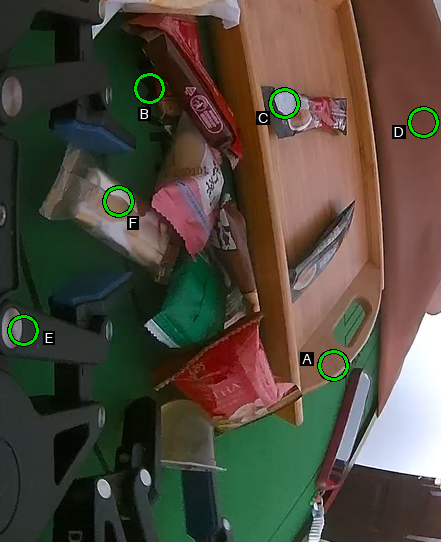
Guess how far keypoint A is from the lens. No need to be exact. 32cm
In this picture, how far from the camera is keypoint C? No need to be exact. 25cm
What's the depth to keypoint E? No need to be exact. 7cm
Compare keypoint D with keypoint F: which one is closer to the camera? Keypoint F
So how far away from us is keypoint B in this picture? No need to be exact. 18cm
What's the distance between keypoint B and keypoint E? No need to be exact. 15cm
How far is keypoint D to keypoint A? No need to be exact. 39cm
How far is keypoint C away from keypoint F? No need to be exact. 15cm
